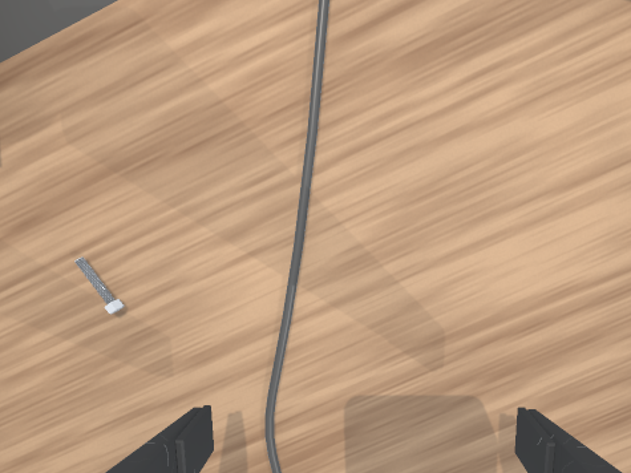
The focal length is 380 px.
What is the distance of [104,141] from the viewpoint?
13.0 cm

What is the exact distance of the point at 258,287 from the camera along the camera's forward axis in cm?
12.8

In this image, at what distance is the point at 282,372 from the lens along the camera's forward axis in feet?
0.42

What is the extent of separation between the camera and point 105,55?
0.419ft

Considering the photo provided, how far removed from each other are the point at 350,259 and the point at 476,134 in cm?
5.6

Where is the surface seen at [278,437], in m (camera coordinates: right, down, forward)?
(-0.013, 0.072, 0.131)

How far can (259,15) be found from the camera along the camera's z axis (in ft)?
0.40

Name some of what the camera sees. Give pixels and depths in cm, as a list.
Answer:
- bolt (98,286): 13.0 cm

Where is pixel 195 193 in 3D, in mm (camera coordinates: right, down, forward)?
(-38, -13, 128)

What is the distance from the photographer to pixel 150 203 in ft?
0.42

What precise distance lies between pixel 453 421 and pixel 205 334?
92mm

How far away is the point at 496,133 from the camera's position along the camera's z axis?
11.8 cm

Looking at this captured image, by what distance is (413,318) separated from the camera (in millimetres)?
124
